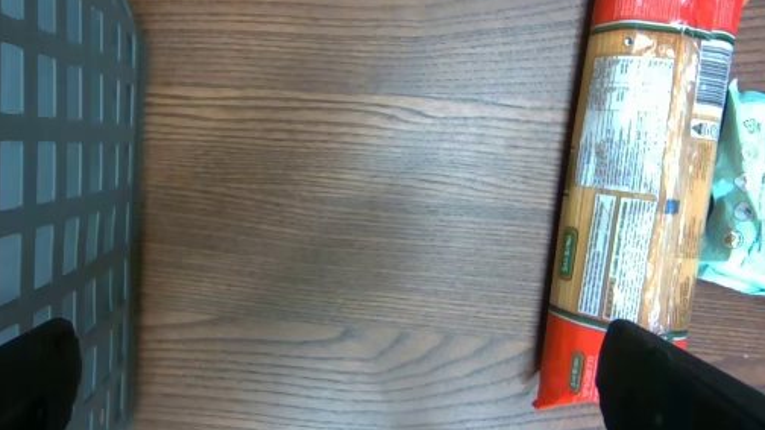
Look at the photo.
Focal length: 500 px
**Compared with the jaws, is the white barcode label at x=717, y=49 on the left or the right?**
For the white barcode label at x=717, y=49, it's right.

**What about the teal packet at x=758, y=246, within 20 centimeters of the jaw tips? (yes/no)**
no

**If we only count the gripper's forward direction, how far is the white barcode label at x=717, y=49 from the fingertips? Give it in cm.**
It's 22.0 centimeters.

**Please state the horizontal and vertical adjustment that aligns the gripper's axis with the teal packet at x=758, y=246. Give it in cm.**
Shift 25.7 centimeters right and 9.5 centimeters down.

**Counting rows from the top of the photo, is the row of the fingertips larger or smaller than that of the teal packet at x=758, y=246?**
The row number is larger for the fingertips.

